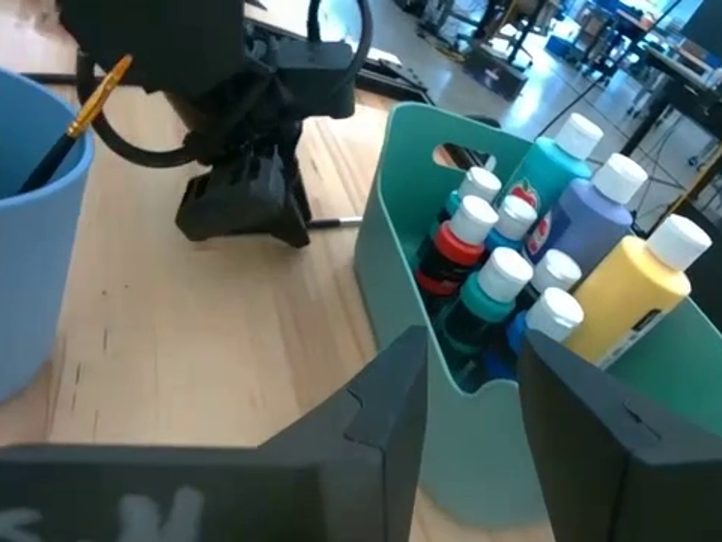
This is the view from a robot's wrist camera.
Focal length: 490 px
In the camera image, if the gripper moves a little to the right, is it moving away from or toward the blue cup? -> away from
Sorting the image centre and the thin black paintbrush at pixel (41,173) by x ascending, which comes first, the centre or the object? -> the object
